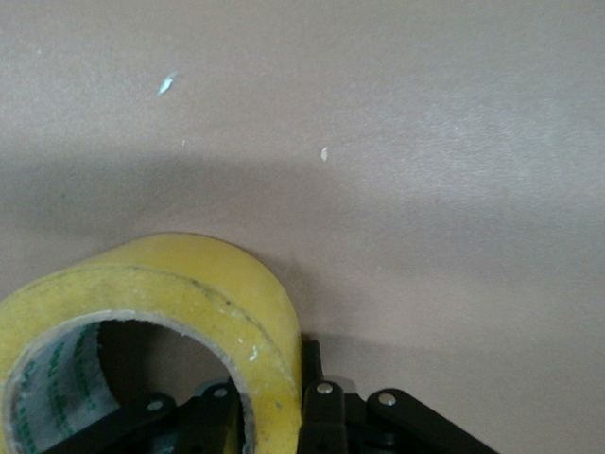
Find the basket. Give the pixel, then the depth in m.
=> Not found.
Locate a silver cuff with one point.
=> Not visible.
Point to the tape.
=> <189, 303>
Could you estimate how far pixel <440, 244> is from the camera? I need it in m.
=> 0.146 m.
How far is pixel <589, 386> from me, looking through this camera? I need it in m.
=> 0.155 m.
